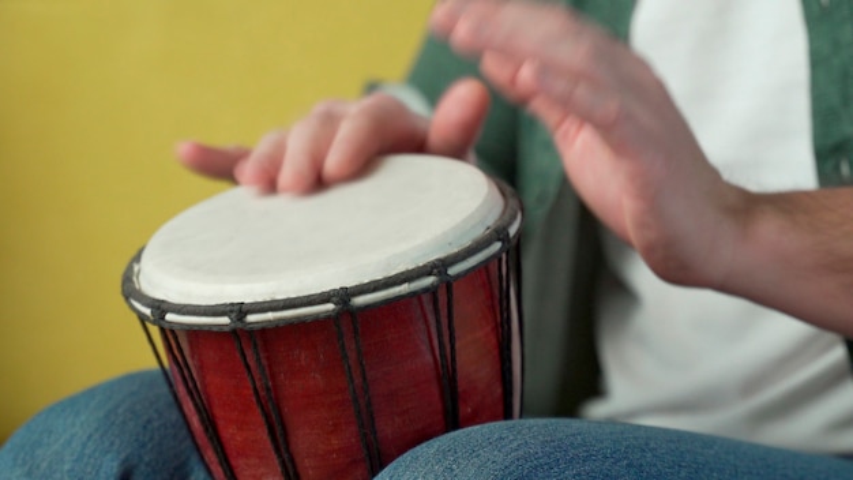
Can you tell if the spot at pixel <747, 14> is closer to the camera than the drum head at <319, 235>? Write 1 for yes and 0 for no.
0
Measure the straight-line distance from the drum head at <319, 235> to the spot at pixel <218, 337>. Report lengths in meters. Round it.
approximately 0.07 m
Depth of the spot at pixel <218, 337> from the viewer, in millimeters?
approximately 677 mm
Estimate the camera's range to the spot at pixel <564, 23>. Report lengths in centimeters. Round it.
approximately 65 cm
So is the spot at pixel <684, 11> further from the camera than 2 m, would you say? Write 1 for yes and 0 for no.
0
